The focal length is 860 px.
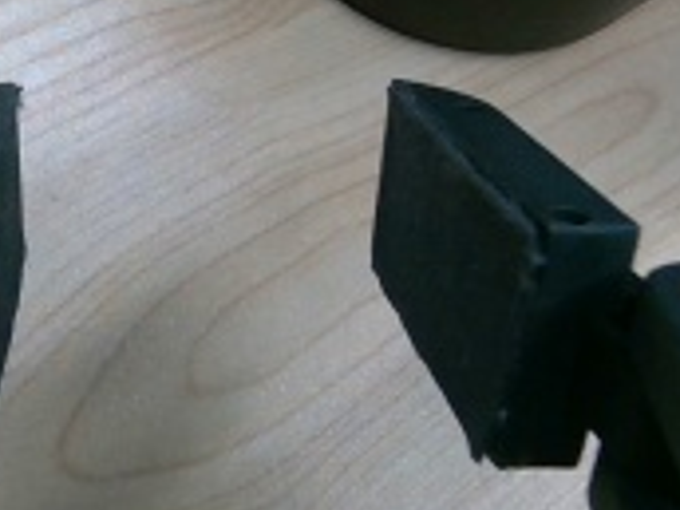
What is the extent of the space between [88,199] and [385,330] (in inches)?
1.99

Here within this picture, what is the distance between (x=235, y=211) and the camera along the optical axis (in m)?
0.14

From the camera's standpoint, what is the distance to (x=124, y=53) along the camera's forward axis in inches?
5.62

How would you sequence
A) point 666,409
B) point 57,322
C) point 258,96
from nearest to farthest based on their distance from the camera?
point 666,409
point 57,322
point 258,96

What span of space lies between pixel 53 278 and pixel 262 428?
0.125 feet

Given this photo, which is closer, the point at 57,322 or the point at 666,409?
the point at 666,409

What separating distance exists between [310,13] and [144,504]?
0.09 metres

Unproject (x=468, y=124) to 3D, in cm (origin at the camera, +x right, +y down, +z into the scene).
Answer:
(1.4, -1.5, 10.0)

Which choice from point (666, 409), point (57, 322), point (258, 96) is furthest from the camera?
point (258, 96)

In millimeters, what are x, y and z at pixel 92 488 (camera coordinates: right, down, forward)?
(-34, 32, 117)

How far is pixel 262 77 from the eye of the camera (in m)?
0.15

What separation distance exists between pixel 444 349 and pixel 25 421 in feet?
0.20

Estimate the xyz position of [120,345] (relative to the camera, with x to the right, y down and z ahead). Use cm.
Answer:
(-3.2, 1.4, 12.5)

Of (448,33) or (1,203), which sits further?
(448,33)

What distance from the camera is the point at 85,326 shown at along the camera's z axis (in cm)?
12.4

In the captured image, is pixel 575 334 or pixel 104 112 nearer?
pixel 575 334

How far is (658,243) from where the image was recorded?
0.16 meters

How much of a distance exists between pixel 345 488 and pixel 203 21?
0.267 feet

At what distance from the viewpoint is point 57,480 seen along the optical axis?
0.380 ft

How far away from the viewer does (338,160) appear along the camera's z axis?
148mm

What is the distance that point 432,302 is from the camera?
0.10 metres

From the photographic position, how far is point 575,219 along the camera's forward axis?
8.3 cm

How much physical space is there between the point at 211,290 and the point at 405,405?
0.110 ft
